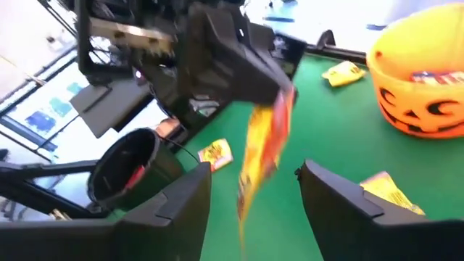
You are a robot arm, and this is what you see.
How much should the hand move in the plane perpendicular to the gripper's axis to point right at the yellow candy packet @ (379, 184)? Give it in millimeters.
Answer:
right by 202 millimetres / down by 142 millimetres
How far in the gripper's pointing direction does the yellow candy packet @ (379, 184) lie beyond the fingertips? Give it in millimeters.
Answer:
202 millimetres
